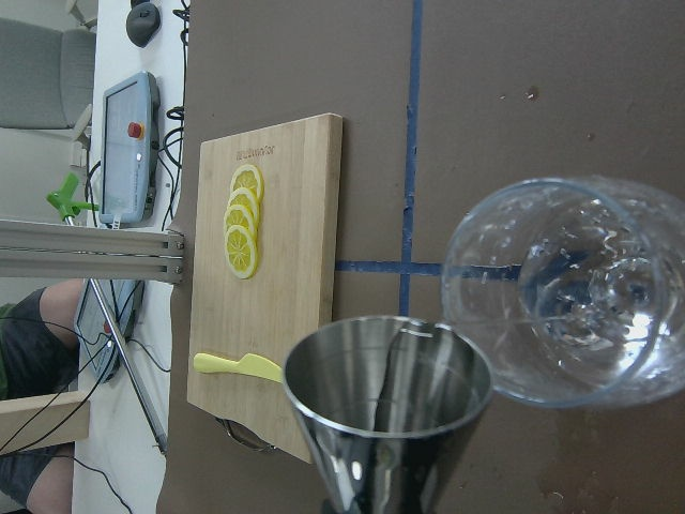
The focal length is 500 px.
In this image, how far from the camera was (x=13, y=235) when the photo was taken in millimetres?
529

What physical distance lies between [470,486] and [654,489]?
12.4 cm

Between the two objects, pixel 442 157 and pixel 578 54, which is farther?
pixel 442 157

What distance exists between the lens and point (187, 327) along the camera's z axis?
66.2 centimetres

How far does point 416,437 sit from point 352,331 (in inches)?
2.19

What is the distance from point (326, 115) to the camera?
47.3 cm

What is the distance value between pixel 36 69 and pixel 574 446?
216.4cm

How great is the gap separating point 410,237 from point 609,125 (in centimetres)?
16.6

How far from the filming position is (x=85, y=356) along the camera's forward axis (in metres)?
1.220

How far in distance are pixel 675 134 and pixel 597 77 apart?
0.061 meters

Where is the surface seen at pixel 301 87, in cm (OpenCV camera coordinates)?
(-4.4, -18.1, 52.3)

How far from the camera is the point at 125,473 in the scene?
1040mm

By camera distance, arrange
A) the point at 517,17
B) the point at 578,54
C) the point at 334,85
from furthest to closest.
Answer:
the point at 334,85
the point at 517,17
the point at 578,54

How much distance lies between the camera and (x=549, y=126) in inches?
13.27

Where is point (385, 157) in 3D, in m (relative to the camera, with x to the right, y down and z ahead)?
(0.038, -0.090, 0.439)

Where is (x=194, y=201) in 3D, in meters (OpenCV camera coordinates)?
(-0.198, -0.077, 0.662)

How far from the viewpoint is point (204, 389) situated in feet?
1.971

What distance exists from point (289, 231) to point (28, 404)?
988 mm

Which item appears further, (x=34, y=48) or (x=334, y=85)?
(x=34, y=48)

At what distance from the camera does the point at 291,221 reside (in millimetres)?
502

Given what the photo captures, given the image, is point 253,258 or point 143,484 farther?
point 143,484

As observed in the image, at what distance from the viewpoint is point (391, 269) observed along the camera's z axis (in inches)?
16.90

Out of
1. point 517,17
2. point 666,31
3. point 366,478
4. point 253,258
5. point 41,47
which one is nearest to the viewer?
point 366,478
